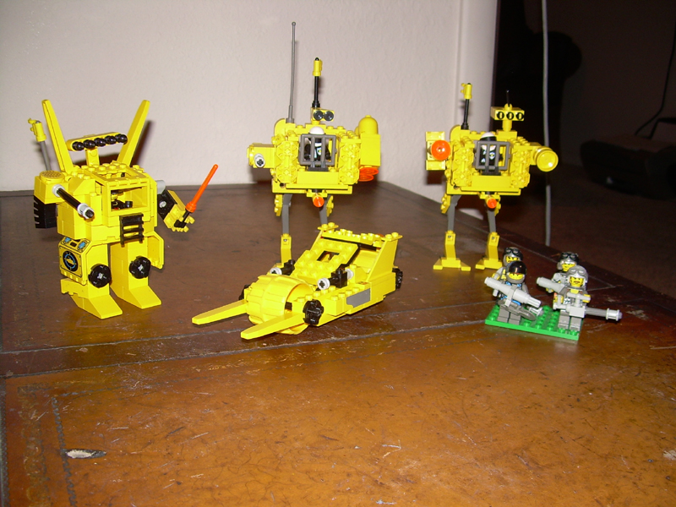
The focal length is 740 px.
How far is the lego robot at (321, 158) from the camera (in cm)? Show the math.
Endpoints: (294, 23), (282, 262)
Actual size ≈ 18.9 cm
Apparent size = √((294 − 282)² + (262 − 23)²) = 239 px
Distance from the camera = focal length × actual size / apparent size = 740 × 18.9 / 239 = 58.5 cm
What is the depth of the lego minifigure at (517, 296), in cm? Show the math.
Endpoints: (512, 261), (532, 321)
Actual size ≈ 4.3 cm
Apparent size = √((532 − 512)² + (321 − 261)²) = 63 px
Distance from the camera = focal length × actual size / apparent size = 740 × 4.3 / 63 = 50.5 cm
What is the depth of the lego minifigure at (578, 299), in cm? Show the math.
Endpoints: (537, 278), (621, 317)
Actual size ≈ 6.3 cm
Apparent size = √((621 − 537)² + (317 − 278)²) = 93 px
Distance from the camera = focal length × actual size / apparent size = 740 × 6.3 / 93 = 50.1 cm
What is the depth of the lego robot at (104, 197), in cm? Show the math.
Endpoints: (143, 100), (143, 308)
Actual size ≈ 14.8 cm
Apparent size = 308 − 100 = 208 px
Distance from the camera = focal length × actual size / apparent size = 740 × 14.8 / 208 = 52.7 cm
